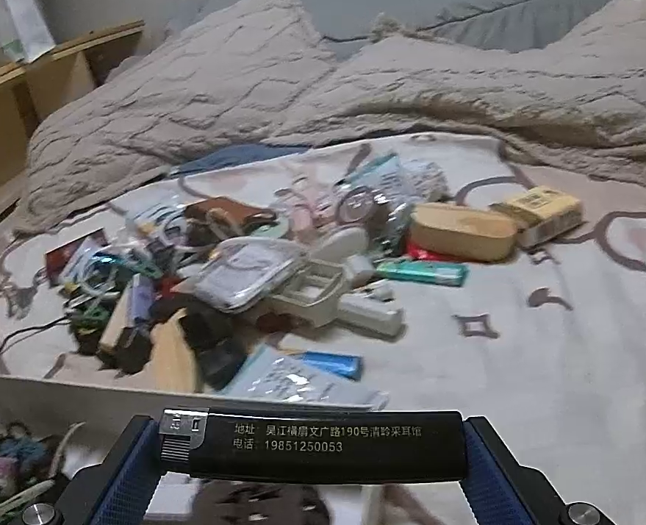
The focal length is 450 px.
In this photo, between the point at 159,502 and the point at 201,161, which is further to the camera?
the point at 201,161

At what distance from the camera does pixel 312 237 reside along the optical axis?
37.1 cm

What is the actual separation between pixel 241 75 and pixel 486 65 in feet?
1.207

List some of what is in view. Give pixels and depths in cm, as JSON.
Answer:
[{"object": "black lighter", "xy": [308, 435], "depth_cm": 10.2}]

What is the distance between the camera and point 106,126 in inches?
23.46

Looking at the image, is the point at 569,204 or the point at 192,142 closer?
the point at 569,204

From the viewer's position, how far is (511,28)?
2.237ft

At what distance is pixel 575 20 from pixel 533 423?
747 mm

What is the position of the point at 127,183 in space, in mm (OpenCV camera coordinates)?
(-272, -115, 590)

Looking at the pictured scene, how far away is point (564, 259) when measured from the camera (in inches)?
12.77

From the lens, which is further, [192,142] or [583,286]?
[192,142]

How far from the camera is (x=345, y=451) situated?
9.9cm

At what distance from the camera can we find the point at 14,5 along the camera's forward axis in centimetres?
70.9

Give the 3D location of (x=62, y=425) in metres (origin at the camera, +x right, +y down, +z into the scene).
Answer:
(-0.178, 0.107, 0.257)

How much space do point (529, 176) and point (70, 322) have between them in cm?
48.4

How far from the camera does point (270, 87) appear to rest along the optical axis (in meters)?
0.655

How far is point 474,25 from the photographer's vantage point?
27.64 inches

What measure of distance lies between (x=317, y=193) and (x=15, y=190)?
85.0 centimetres
